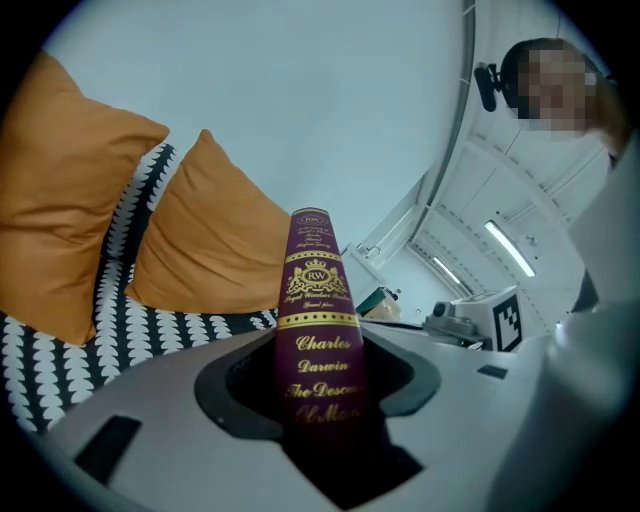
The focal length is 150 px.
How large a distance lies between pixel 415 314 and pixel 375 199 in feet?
17.550

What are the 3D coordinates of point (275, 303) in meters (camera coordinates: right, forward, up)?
(-0.159, 0.553, -0.183)

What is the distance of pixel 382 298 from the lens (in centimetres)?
255.1

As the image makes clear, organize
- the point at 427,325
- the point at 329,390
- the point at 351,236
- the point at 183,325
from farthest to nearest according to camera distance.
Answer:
1. the point at 351,236
2. the point at 183,325
3. the point at 427,325
4. the point at 329,390

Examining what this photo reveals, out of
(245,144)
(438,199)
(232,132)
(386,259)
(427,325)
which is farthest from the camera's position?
(386,259)

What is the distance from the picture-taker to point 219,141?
0.317m

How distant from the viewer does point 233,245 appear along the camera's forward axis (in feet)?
1.083

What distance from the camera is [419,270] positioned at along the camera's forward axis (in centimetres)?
489.8

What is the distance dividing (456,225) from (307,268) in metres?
3.870

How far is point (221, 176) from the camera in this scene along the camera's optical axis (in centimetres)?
25.9

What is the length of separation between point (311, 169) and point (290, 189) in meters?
0.126

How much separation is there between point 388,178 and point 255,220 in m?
1.126

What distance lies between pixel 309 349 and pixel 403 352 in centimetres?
5.1

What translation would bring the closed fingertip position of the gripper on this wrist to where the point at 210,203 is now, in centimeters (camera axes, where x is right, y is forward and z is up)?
(-22.0, 14.6, 15.8)

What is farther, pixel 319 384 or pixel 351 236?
pixel 351 236

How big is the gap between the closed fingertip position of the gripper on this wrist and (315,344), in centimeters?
3.4

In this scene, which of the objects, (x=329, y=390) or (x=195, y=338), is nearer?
(x=329, y=390)

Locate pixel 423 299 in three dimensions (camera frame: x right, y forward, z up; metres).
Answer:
(3.836, 4.673, -1.577)

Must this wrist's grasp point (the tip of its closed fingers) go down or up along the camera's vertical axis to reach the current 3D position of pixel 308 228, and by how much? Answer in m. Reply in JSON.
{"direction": "up", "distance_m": 0.079}

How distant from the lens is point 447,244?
3590 millimetres

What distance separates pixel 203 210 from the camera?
0.249m

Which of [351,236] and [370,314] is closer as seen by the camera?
[351,236]

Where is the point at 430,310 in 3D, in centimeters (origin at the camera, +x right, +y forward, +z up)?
(402.8, 445.1, -194.5)

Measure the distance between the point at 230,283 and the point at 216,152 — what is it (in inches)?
12.05

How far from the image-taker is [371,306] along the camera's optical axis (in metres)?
2.699

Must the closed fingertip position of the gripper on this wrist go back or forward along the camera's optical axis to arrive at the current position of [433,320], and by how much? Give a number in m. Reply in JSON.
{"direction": "forward", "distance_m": 0.042}

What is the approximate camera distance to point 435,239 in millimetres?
4002
